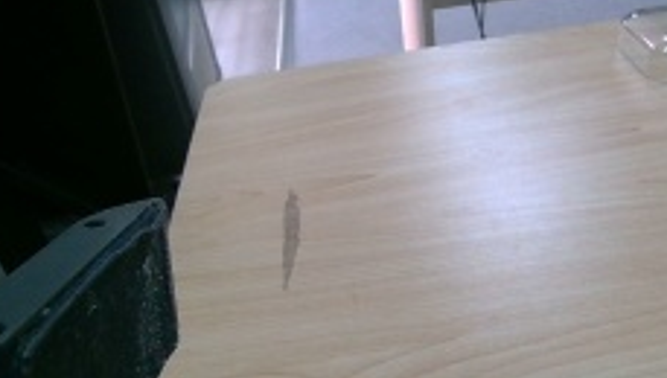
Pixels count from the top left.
- less depth (the point at (624,100) vs the point at (176,123)): The point at (624,100)
- distance the point at (377,24) to the point at (572,106): 5.8 feet
- the point at (572,106) z-depth: 1.4 feet
